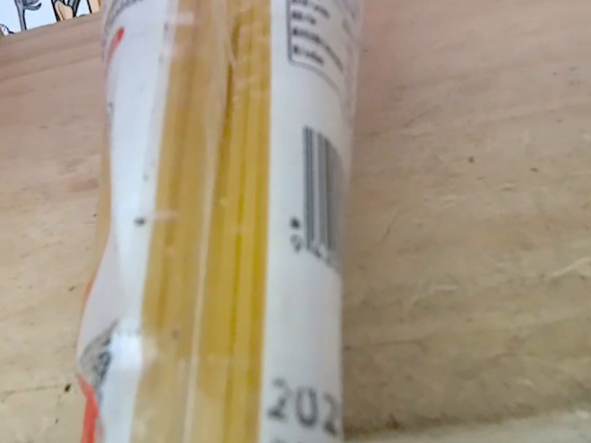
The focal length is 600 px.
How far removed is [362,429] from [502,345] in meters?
0.035

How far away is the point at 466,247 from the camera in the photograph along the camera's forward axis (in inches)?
6.12

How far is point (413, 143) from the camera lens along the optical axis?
0.181 m

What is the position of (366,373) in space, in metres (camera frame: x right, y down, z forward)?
(0.014, 0.031, 0.138)

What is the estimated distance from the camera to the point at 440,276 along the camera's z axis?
0.151 m

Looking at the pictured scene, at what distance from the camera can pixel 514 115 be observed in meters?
0.182

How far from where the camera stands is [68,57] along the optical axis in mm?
243

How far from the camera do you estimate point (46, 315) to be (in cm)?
16.0

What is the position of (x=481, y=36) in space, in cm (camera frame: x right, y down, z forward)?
(6.0, -5.8, 20.8)

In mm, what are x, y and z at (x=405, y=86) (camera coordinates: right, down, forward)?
(33, -41, 198)

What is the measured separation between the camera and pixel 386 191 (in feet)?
0.561

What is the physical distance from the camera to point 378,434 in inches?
5.11

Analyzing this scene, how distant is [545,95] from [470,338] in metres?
0.081

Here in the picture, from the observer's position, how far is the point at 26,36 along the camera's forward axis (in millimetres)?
261

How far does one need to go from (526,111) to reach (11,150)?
17.2 cm

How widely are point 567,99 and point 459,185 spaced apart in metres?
0.043
